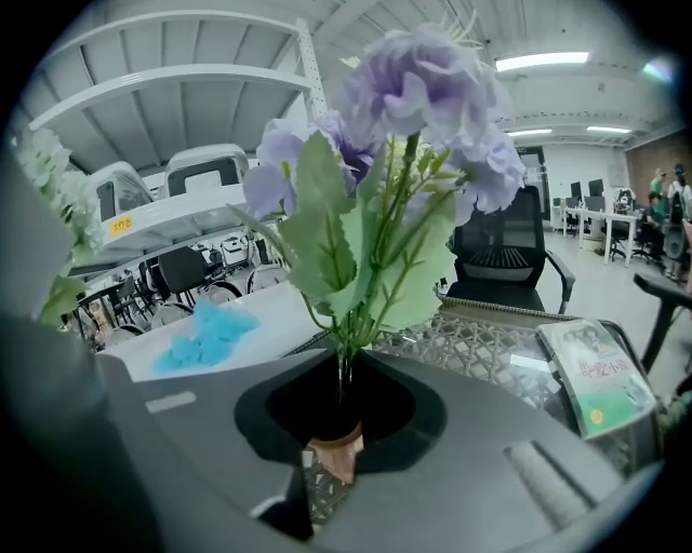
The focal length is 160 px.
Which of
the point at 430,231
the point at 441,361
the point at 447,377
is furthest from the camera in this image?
the point at 441,361

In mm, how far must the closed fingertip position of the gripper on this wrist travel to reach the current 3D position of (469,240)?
972

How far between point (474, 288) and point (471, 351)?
0.70 metres

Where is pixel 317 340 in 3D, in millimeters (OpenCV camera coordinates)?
(-66, 154, 342)

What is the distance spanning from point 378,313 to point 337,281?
31 millimetres

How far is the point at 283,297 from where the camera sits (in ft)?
2.42

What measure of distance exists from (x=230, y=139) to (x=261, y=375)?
102.5 cm

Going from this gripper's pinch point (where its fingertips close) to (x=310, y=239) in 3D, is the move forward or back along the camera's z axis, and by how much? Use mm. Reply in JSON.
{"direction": "back", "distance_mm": 23}

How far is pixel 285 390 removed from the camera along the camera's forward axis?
0.06 m

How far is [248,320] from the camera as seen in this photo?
0.48 m

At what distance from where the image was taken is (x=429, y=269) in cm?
8.8

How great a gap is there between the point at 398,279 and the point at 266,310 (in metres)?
0.65

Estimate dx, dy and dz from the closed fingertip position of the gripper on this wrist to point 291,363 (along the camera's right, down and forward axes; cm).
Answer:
(-2.3, -0.3, -2.8)

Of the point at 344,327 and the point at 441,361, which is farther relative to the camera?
the point at 441,361

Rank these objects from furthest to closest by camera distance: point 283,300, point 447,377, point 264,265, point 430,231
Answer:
1. point 264,265
2. point 283,300
3. point 430,231
4. point 447,377

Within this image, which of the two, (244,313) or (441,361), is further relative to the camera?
(244,313)

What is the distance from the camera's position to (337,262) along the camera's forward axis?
0.09 metres

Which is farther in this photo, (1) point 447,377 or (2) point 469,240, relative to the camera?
(2) point 469,240

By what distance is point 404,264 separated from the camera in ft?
0.28

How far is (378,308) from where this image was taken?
0.09 m

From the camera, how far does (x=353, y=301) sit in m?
0.09

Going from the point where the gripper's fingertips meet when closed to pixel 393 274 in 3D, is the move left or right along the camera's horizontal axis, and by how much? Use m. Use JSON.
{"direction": "right", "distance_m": 0.032}

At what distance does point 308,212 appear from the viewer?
80 millimetres

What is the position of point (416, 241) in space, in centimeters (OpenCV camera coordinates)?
(3.7, -1.6, 8.4)

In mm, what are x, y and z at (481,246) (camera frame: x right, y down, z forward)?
(723, -132, 731)

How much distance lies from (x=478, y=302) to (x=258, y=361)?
0.54m

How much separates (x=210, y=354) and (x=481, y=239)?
121.6 centimetres
